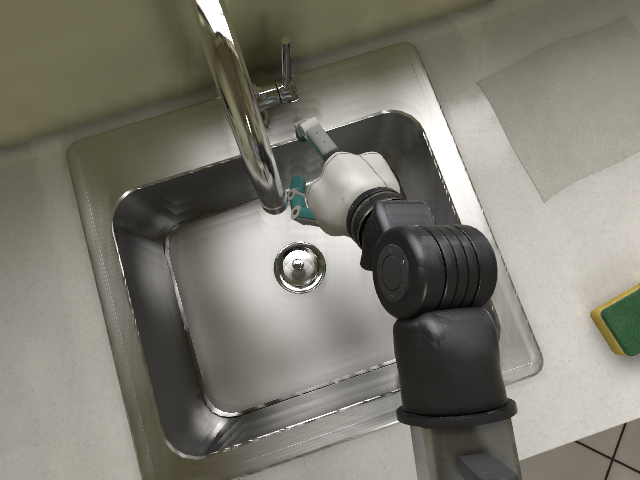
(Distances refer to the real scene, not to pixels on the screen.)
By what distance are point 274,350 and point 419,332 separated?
0.496 m

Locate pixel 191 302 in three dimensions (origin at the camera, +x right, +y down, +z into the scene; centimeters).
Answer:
(-22.1, 10.8, 78.4)

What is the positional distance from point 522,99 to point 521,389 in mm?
408

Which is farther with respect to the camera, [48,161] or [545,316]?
[48,161]

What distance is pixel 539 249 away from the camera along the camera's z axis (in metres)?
0.626

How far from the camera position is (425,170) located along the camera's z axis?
69.1 centimetres

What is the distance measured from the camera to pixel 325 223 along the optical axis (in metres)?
0.436

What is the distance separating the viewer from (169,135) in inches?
25.89

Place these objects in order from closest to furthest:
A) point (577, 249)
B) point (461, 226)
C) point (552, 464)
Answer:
1. point (461, 226)
2. point (577, 249)
3. point (552, 464)

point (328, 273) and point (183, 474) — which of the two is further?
point (328, 273)

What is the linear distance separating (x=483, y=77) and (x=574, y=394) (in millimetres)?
457

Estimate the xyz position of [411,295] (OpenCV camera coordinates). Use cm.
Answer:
(6.3, 3.8, 31.2)

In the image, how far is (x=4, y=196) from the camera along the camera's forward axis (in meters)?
0.645

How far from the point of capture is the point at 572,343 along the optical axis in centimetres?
60.2

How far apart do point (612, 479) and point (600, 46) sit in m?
1.353

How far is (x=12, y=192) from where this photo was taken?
64.6cm

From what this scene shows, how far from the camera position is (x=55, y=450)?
58.1 centimetres

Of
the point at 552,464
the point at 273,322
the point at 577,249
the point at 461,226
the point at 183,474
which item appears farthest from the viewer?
the point at 552,464

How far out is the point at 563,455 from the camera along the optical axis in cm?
142.4

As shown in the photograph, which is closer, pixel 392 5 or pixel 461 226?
pixel 461 226

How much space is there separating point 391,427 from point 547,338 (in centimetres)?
23.8

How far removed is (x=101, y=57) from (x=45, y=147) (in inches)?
7.69

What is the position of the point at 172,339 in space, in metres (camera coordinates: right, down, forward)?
(-0.230, 0.155, 0.711)
